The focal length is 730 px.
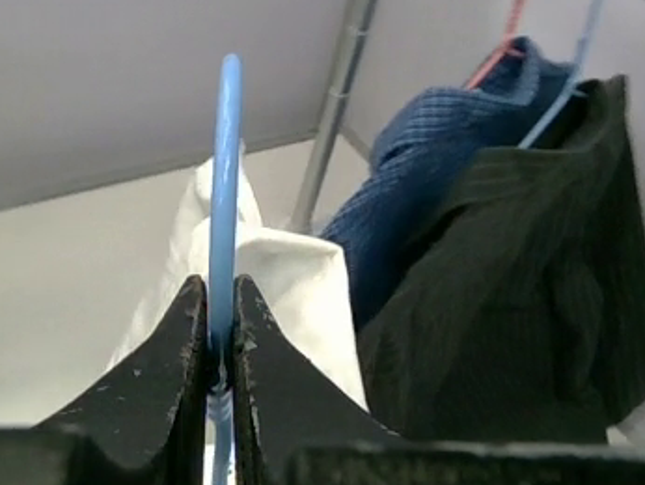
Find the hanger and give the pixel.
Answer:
(230, 146)

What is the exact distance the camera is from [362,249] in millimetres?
535

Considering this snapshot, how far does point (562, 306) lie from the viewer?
0.809 meters

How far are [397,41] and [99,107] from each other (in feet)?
1.443

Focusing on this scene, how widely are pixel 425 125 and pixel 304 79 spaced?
25.62 inches

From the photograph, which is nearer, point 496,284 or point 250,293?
point 250,293

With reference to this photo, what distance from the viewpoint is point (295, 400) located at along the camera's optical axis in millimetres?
87

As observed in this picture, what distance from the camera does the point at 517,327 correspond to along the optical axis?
82.4 cm

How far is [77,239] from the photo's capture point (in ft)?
2.949

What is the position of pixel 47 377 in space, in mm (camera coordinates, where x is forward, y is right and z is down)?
(757, -292, 143)

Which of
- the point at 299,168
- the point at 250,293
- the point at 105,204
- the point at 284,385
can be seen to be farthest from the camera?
the point at 299,168

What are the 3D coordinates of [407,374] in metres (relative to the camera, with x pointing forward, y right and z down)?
(0.559, 0.061, 0.096)

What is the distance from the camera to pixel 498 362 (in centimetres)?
83.3

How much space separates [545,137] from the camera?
0.543m

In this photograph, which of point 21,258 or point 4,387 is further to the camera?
point 21,258

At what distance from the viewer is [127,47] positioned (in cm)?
92.4

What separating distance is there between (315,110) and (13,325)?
625 mm

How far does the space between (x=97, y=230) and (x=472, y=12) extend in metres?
0.555
